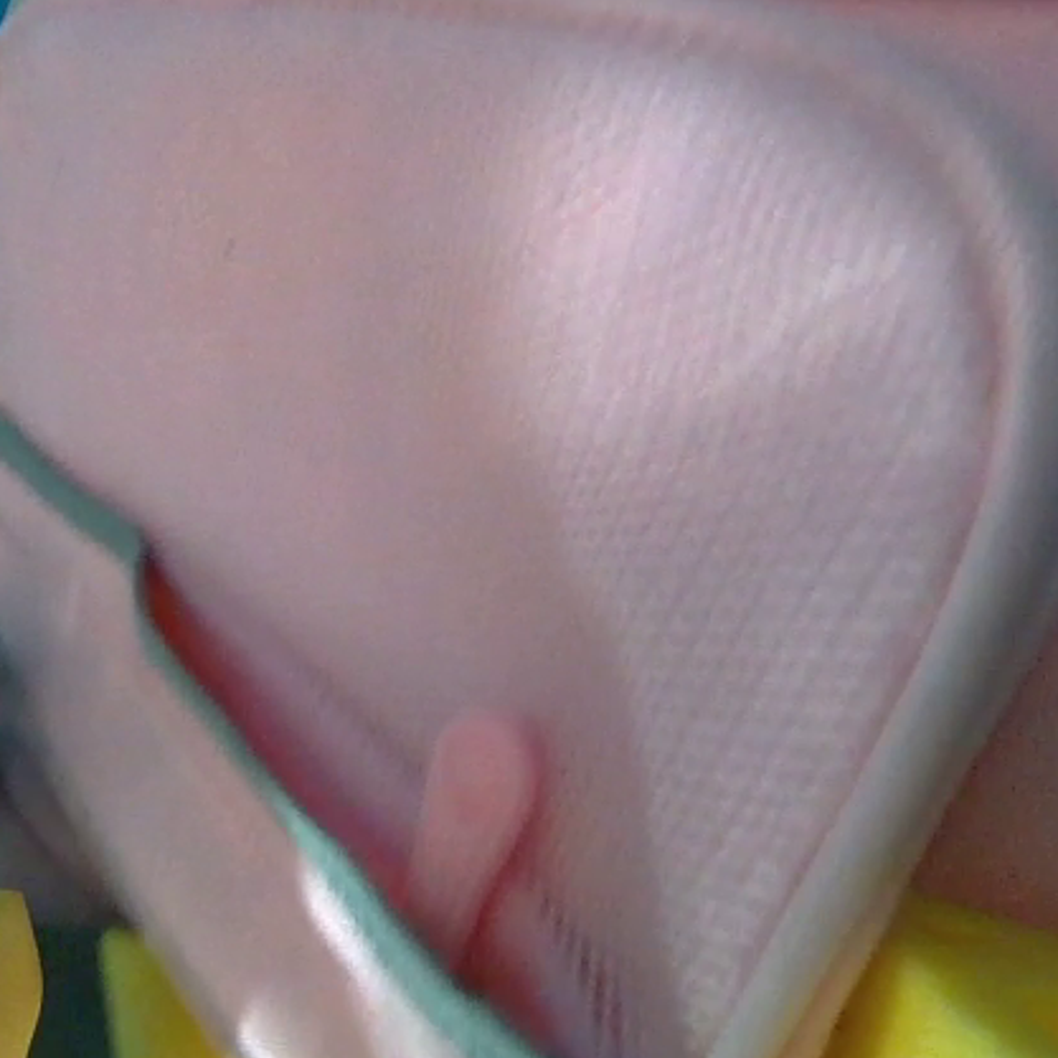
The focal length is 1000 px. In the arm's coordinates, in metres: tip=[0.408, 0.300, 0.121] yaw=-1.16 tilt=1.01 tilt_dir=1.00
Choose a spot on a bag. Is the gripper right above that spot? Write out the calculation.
Bag: pixel (567, 422)
Spot straight below the gripper: (473, 938)
Gap right in the image: about 0.019 m
Gap up in the image: about 0.048 m
Image right, in the arm's axes = (cos(yaw), sin(yaw)) = (cos(-1.16), sin(-1.16)) = (0.399, -0.917)
Image up, in the arm's axes = (-sin(yaw), cos(yaw)) = (0.917, 0.399)
Move = gap right * image right + gap up * image up = 0.019 * (0.399, -0.917) + 0.048 * (0.917, 0.399) = (0.052, 0.002) m
New position = tip + move = (0.408, 0.300) + (0.052, 0.002) = (0.460, 0.302) m
Length of the move = sqrt(0.052^2 + 0.002^2) = 0.052 m
Lined up (within 0.02 m)? 0.052 >= 0.02, so no
